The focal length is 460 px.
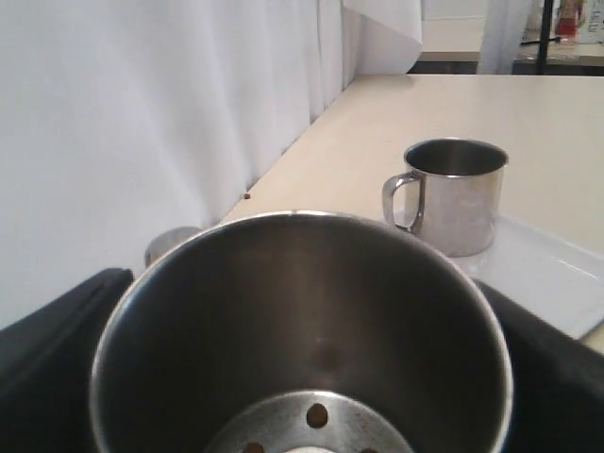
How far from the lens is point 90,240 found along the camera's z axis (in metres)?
0.329

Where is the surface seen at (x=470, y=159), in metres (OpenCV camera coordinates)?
(0.154, -0.042, 0.423)

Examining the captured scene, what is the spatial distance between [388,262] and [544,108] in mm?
721

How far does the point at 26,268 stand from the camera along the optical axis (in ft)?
0.926

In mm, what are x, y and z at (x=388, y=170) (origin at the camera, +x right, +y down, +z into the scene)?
(108, -43, 571)

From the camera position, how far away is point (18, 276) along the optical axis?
0.277m

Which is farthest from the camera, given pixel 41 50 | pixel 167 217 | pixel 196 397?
pixel 167 217

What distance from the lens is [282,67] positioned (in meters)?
0.622

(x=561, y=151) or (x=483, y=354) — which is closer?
(x=483, y=354)

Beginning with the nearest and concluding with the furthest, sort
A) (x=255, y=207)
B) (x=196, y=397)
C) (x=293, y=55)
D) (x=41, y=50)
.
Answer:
(x=196, y=397) → (x=41, y=50) → (x=255, y=207) → (x=293, y=55)

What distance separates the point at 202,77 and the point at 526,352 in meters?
0.414

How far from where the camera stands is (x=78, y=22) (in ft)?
1.008

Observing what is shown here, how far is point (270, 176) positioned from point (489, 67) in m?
0.717

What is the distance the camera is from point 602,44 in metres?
1.149

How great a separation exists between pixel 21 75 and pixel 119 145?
8.8cm

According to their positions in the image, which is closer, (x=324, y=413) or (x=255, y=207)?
(x=324, y=413)

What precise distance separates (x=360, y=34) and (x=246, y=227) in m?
0.895

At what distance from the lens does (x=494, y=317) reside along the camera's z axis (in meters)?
0.090

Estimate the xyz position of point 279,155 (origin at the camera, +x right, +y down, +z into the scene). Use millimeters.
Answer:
(-28, -69, 636)

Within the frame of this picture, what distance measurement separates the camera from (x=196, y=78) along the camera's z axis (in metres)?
0.437

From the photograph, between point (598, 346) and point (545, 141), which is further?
point (545, 141)

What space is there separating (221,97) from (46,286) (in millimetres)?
258

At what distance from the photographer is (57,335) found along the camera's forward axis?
0.081 meters
